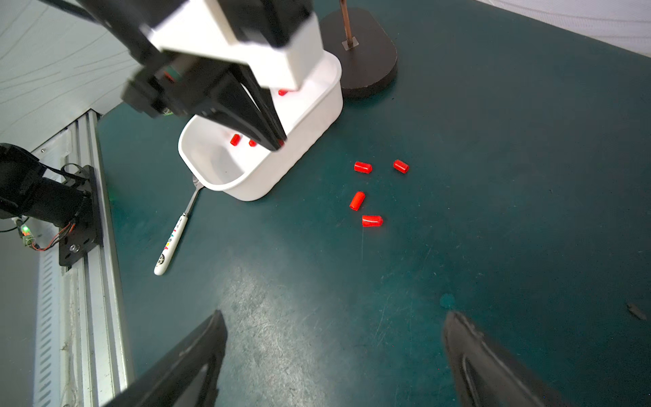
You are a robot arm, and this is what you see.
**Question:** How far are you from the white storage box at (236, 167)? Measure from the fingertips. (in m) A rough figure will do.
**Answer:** 0.34 m

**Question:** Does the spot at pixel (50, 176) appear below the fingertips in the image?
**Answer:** no

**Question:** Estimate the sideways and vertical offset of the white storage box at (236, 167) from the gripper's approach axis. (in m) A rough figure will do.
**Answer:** 0.16 m left and 0.04 m down

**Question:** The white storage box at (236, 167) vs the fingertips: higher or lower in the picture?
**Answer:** higher

